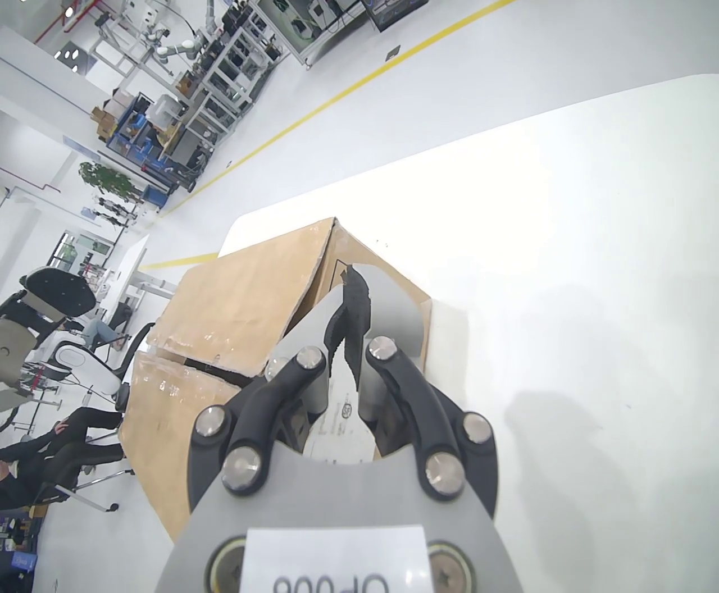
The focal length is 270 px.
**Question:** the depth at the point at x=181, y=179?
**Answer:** 4424mm

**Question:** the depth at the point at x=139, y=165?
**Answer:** 4461mm

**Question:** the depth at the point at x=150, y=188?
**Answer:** 4832mm

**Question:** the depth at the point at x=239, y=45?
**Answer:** 3769mm

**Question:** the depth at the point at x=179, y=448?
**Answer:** 210mm

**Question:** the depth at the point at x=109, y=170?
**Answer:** 4492mm

